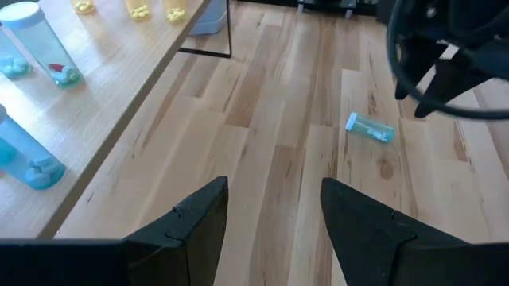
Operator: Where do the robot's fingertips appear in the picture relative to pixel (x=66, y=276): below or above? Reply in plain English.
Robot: The robot's fingertips appear above pixel (x=66, y=276) in the picture.
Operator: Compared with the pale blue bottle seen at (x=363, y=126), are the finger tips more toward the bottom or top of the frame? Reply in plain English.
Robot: The finger tips are closer to the bottom edge than the pale blue bottle seen at (x=363, y=126).
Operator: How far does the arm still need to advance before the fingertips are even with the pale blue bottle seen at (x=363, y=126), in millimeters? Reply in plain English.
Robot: The fingertips would draw even with the pale blue bottle seen at (x=363, y=126) after a forward move of 258 mm.
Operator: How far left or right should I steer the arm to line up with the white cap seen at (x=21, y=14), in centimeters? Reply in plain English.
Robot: In the left-right direction, the white cap seen at (x=21, y=14) is displaced from the claw by 17.3 cm to the left.
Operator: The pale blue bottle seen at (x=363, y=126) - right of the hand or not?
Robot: yes
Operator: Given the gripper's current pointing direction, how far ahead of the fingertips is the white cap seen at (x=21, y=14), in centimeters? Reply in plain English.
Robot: In the gripper's forward direction, the gap from the tips to the white cap seen at (x=21, y=14) measures 10.0 cm.
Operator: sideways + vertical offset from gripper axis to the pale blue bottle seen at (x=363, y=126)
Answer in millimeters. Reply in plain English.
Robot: In the gripper's own frame, pointing the fingers straight at the pale blue bottle seen at (x=363, y=126) calls for a shift of 141 mm to the right and 45 mm down.
